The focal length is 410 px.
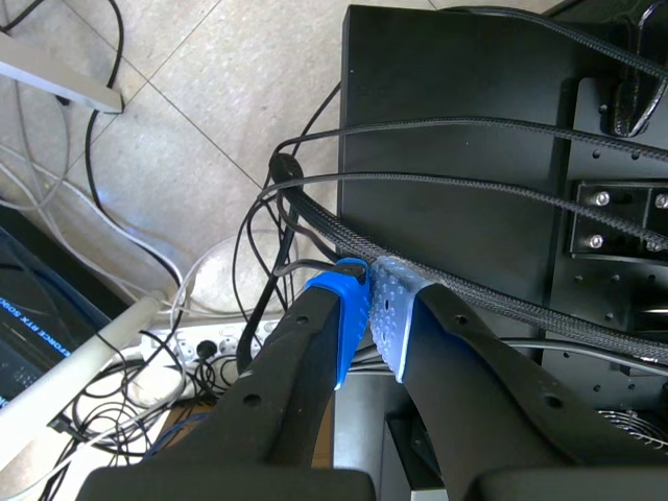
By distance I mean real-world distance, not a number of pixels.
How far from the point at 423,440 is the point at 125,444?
68.4 centimetres

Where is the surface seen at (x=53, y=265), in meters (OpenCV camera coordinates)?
(-0.431, 0.010, 0.619)

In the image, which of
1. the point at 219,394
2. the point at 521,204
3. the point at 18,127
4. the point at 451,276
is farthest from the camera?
the point at 219,394

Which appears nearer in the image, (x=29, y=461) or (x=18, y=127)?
(x=18, y=127)

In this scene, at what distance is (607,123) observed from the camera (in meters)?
0.274

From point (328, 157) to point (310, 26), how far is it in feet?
0.690

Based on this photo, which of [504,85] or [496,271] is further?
[496,271]

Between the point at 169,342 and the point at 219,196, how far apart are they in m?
0.282

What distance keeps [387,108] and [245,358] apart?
30.1 cm

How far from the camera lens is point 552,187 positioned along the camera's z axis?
0.289 m

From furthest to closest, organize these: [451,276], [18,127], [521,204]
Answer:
[18,127] → [521,204] → [451,276]

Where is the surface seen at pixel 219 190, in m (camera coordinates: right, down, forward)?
(-0.202, -0.119, 0.709)

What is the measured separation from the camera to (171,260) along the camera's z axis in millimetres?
724

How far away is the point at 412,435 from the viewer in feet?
0.953

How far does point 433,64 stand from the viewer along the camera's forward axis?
0.264 m

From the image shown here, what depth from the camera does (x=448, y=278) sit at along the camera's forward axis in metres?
0.264

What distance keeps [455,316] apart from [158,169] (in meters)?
0.702

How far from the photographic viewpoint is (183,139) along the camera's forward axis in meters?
0.685

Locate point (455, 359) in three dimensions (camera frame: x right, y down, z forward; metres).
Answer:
(0.025, 0.021, 0.086)

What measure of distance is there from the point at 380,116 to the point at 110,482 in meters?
0.258

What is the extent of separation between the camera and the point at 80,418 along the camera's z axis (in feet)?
2.526

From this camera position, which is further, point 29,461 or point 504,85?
point 29,461

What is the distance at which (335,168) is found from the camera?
721mm
